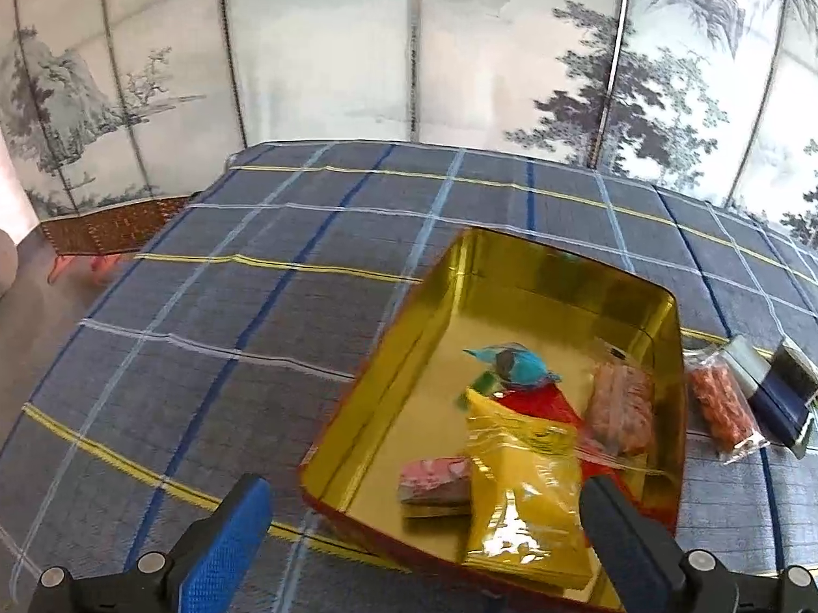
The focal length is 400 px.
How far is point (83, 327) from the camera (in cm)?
29.3
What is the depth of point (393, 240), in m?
0.370
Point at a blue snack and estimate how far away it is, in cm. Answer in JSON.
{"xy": [519, 368], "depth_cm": 22.8}
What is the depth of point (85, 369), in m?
0.260
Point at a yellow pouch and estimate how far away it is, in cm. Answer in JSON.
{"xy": [526, 532], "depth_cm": 15.6}
